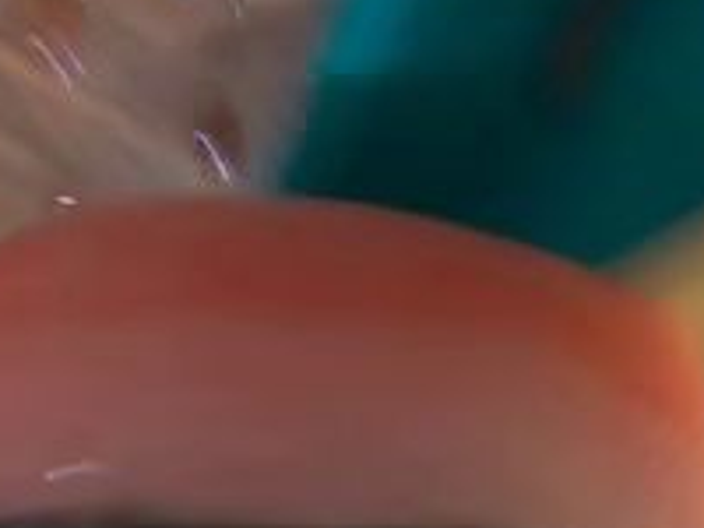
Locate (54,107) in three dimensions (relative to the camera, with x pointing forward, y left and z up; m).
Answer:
(0.114, 0.030, 0.016)

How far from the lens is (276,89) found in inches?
4.23

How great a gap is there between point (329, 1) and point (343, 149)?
1.3cm

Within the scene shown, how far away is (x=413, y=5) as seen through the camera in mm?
99

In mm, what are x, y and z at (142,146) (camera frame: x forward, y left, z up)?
(113, 21, 12)

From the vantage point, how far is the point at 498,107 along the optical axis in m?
0.101

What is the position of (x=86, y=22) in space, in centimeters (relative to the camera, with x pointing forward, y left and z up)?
(11.1, 2.6, 2.3)

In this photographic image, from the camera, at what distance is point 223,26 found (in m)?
0.107

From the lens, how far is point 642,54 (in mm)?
97

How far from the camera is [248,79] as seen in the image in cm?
10.8

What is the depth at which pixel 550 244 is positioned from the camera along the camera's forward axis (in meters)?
0.105

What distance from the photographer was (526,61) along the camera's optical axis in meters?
0.100

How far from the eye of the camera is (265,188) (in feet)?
0.364
